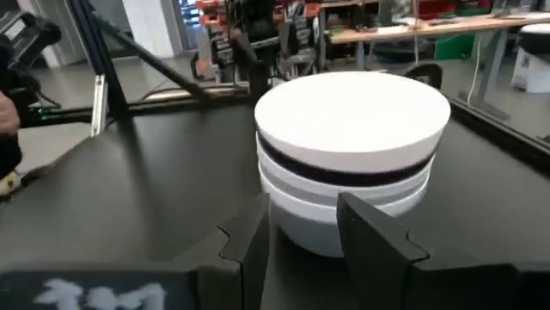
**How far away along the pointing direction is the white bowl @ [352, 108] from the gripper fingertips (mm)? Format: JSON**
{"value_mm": 121}

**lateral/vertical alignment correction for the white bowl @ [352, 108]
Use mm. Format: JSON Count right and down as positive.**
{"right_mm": 49, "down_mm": -15}

